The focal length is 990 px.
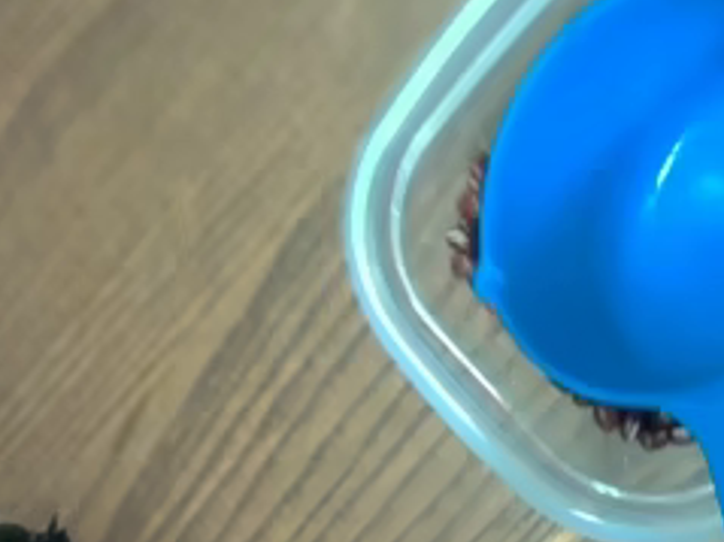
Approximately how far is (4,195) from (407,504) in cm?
17.1

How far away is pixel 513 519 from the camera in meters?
0.28

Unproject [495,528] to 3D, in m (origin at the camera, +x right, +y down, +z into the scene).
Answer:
(0.039, 0.074, 0.285)

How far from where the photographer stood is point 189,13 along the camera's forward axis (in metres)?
0.32

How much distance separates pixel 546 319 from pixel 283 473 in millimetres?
145

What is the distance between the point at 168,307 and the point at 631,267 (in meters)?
0.17

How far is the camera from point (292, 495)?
1.027ft

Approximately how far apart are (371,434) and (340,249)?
0.06m

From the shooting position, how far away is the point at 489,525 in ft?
0.94

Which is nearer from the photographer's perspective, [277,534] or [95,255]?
[277,534]

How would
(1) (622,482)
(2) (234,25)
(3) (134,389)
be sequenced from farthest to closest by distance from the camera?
(3) (134,389), (2) (234,25), (1) (622,482)

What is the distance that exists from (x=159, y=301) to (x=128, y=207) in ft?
0.10

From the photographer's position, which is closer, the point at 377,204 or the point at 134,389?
the point at 377,204

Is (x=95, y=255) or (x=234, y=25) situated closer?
(x=234, y=25)

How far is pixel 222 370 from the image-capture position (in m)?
0.32

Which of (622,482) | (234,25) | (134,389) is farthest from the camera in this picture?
(134,389)

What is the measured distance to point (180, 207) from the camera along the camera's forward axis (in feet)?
1.06

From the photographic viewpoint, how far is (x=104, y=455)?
343 millimetres

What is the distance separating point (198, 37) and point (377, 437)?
0.13 meters

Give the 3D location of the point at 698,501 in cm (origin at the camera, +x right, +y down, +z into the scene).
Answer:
(6.7, 4.6, 19.0)

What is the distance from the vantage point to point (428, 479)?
29.3cm

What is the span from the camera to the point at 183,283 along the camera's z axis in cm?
32.5

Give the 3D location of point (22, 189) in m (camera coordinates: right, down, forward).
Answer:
(-0.109, -0.028, 0.350)
